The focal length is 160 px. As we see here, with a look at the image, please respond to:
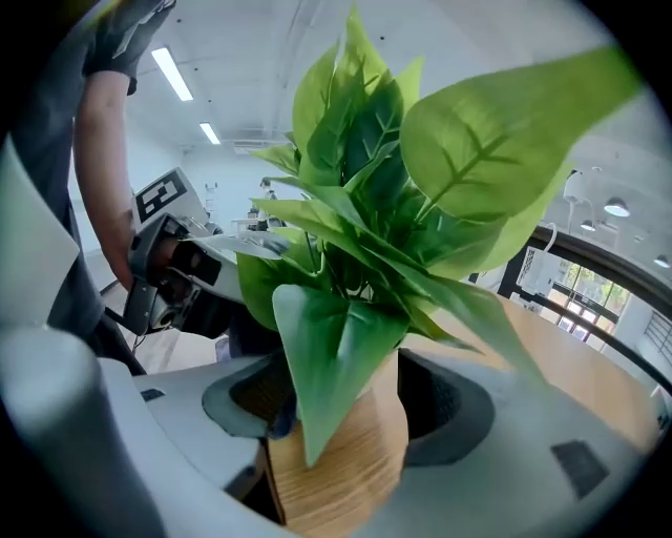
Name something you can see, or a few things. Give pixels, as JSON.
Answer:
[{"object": "wood-grained pot", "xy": [341, 478]}]

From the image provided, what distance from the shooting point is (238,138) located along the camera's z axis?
3267 mm
